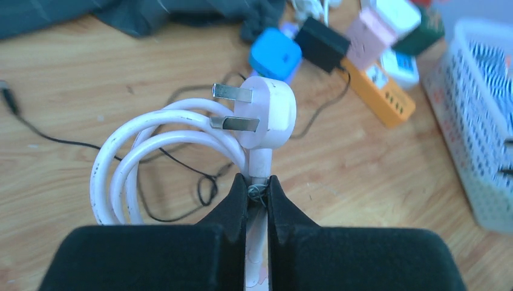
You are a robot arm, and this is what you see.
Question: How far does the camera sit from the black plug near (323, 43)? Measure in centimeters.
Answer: 33.4 cm.

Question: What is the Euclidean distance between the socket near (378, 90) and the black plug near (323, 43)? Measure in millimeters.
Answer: 123 mm.

